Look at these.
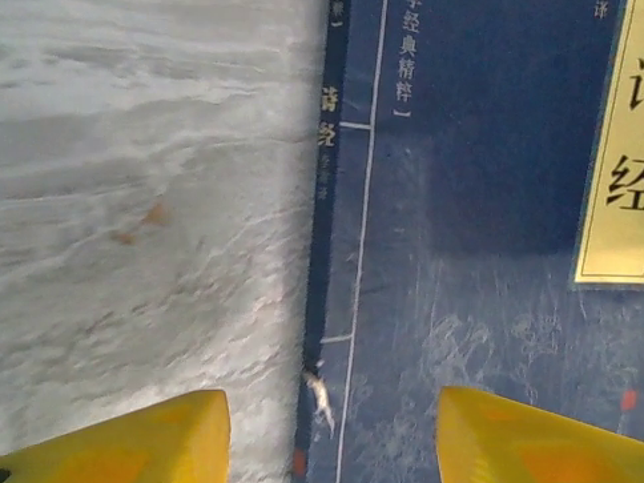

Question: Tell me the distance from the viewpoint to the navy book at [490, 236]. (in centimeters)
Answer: 14.1 cm

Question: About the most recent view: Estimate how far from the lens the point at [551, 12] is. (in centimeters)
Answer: 13.4 cm

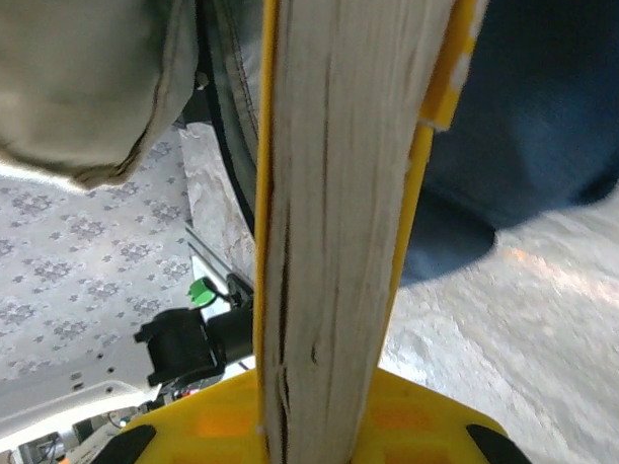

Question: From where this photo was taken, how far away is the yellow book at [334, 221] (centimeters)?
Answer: 5.1 cm

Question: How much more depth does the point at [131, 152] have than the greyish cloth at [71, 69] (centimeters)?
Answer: 3.8 cm

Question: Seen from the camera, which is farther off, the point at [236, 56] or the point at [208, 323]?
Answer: the point at [208, 323]

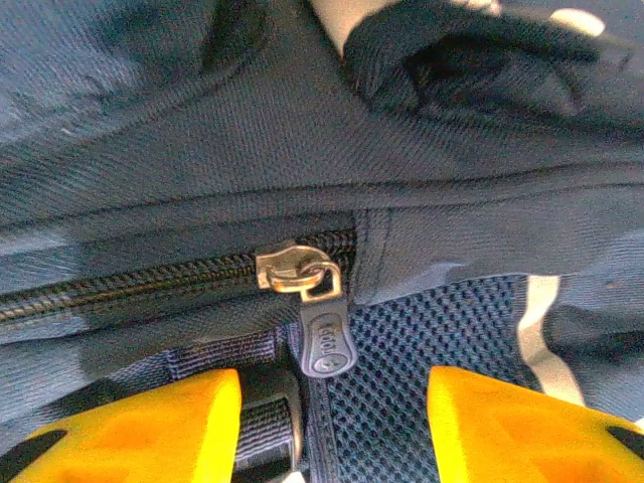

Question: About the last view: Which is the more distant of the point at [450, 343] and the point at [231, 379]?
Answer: the point at [450, 343]

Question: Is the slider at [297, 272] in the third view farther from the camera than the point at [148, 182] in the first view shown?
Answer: no

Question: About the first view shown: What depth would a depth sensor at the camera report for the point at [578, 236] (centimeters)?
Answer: 15.4 cm

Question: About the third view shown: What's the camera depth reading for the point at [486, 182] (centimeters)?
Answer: 9.1 cm

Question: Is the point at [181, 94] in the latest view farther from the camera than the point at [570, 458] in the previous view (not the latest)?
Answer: no

